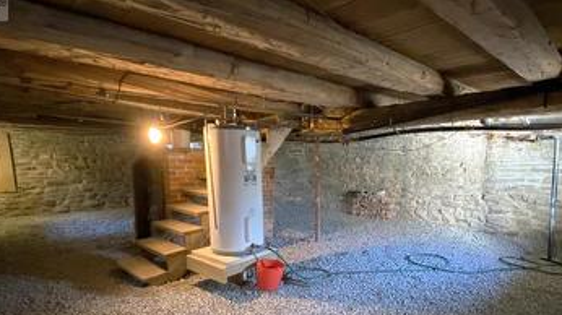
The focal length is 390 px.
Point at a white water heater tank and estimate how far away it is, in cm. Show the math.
Position in the image: (234, 189)
Edges: (231, 127), (237, 252)
Apparent span = sqrt((237 - 231)^2 + (252 - 127)^2) = 125 px
Physical span: about 119.3 cm
Depth = focal length * physical span / apparent span = 390 * 119.3 / 125 = 372.2 cm
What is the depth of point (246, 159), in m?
3.644
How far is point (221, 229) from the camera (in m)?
3.761
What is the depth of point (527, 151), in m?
5.325
